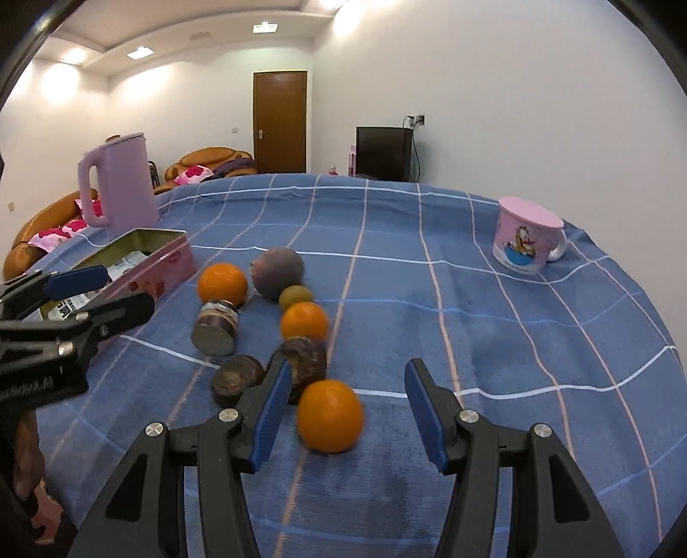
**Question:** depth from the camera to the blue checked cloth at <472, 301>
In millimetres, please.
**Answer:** About 241 mm.

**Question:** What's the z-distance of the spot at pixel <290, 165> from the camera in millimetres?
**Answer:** About 4032 mm.

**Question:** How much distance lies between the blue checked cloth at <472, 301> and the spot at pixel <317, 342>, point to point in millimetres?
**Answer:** About 168 mm.

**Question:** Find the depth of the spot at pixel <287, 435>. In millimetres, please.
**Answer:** About 131 mm.

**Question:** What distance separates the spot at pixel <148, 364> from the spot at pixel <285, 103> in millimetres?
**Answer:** About 4594 mm.

